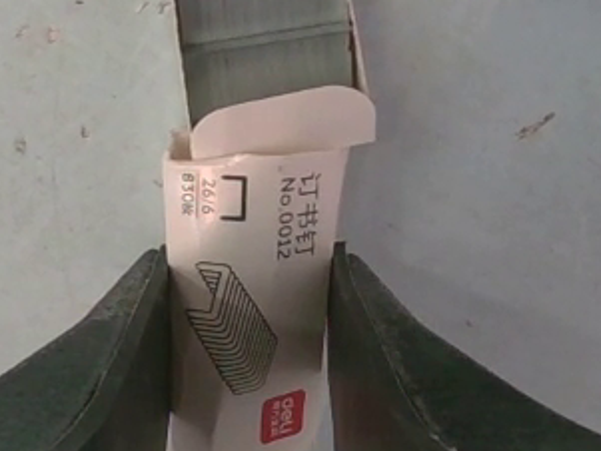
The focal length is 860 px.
Question: What's the straight distance from pixel [112, 306] over to pixel [320, 210]?
[a] 8 centimetres
[b] 2 centimetres
[c] 5 centimetres
[d] 4 centimetres
Answer: [d] 4 centimetres

Question: How far away from the viewer does pixel [206, 304] sit?
[a] 8 centimetres
[b] 4 centimetres
[c] 2 centimetres
[d] 13 centimetres
Answer: [d] 13 centimetres

Question: Give me the range from the camera to pixel [552, 188].
[a] 31 centimetres
[b] 16 centimetres
Answer: [b] 16 centimetres

Question: What is the depth value of pixel [106, 66]?
[a] 14 centimetres
[b] 28 centimetres
[c] 7 centimetres
[d] 3 centimetres
Answer: [a] 14 centimetres

Question: what depth is pixel [112, 306] at
[a] 6 centimetres
[b] 11 centimetres
[c] 21 centimetres
Answer: [b] 11 centimetres

Question: Is pixel [320, 210] nearer the camera than pixel [598, 202] is?
[a] Yes
[b] No
Answer: [a] Yes

Question: Length of the straight line joining pixel [156, 68] and pixel [552, 188]?
[a] 11 centimetres
[b] 8 centimetres
Answer: [b] 8 centimetres

Question: how far away is pixel [156, 68] from the camera in this shot
[a] 14 centimetres
[b] 26 centimetres
[c] 7 centimetres
Answer: [a] 14 centimetres

